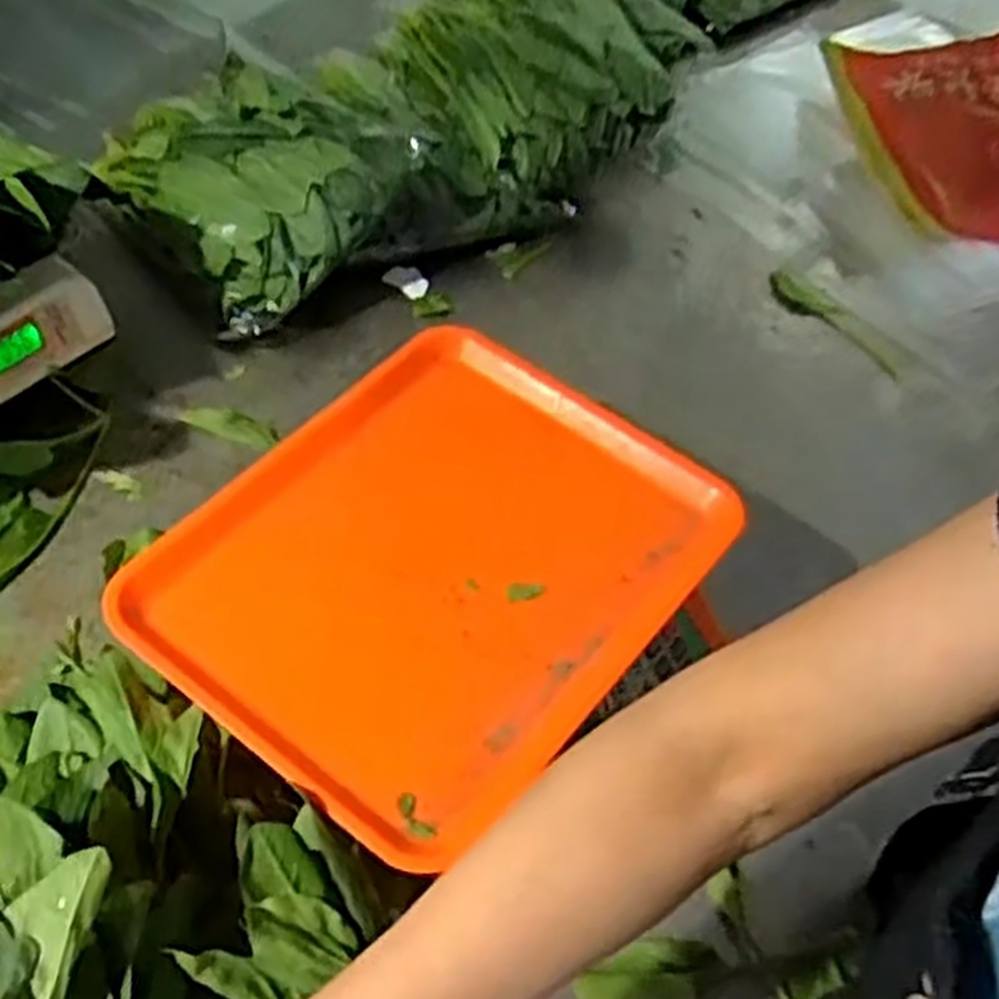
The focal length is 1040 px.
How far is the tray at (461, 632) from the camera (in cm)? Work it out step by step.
Edges: (571, 389), (258, 759)
Physical size ≈ 26.7 cm
Size in the image = √((571 - 258)² + (759 - 389)²) = 485 px
Depth = focal length · physical size / size in the image = 1040 · 26.7 / 485 = 57.3 cm
